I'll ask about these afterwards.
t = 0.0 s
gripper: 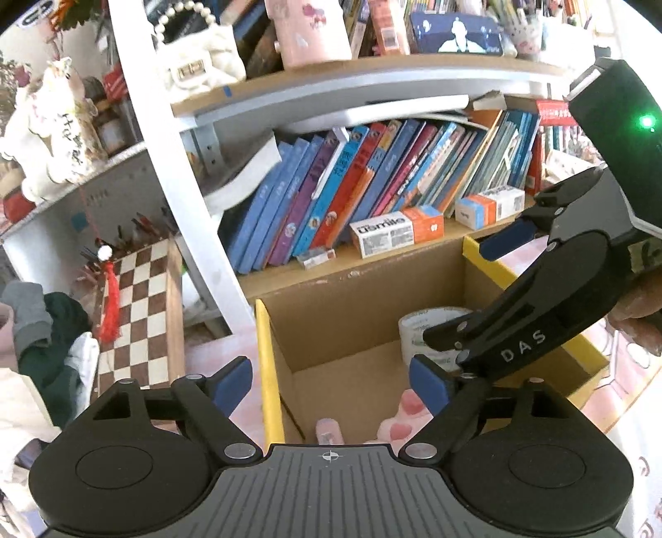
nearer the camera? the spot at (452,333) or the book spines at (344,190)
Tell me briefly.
The closer one is the spot at (452,333).
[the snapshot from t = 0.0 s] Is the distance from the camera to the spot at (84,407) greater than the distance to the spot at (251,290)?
No
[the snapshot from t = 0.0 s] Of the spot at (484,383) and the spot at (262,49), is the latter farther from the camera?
Yes
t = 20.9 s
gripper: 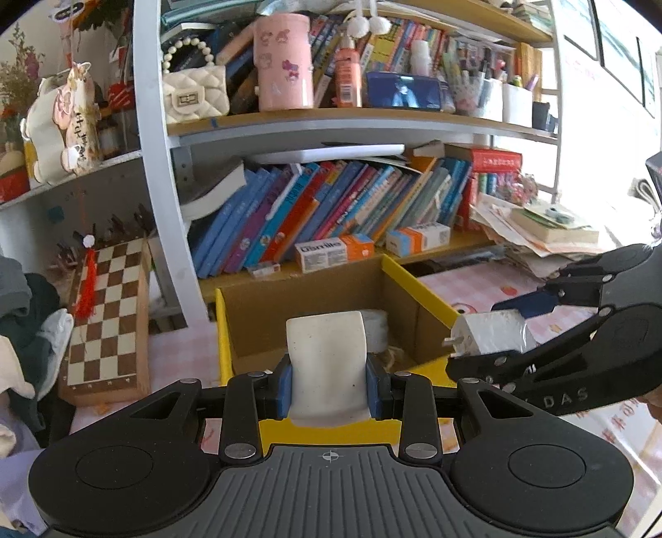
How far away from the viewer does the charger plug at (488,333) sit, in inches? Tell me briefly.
7.0 in, roughly.
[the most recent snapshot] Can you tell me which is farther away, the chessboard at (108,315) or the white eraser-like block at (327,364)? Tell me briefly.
It would be the chessboard.
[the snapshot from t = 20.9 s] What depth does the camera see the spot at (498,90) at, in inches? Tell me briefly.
Maybe 19.0 in.
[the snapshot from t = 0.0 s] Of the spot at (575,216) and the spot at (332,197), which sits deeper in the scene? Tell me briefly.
The spot at (332,197).
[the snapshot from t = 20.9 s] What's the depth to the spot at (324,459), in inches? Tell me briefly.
About 2.3 in.
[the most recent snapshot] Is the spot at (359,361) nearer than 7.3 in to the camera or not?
Yes
